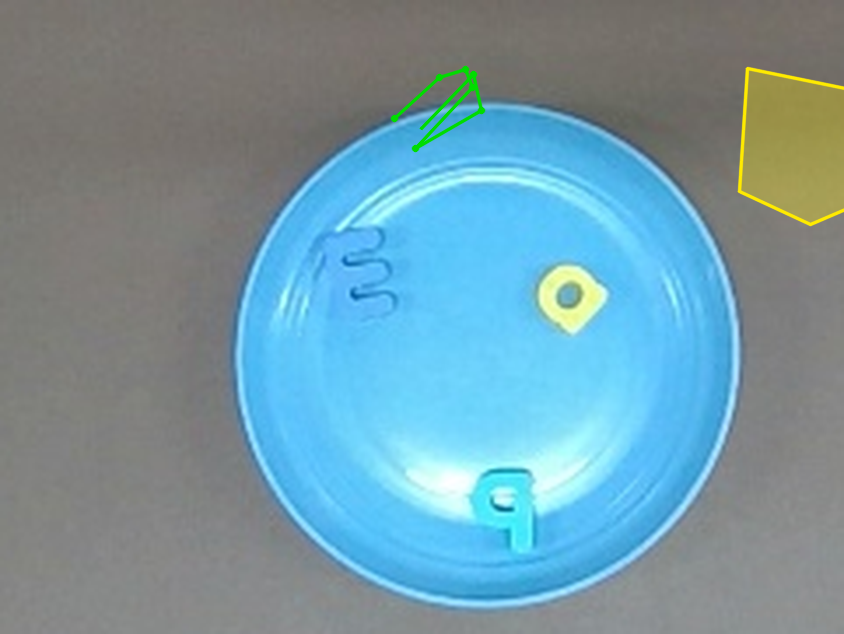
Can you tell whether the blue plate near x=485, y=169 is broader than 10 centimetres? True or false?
True.

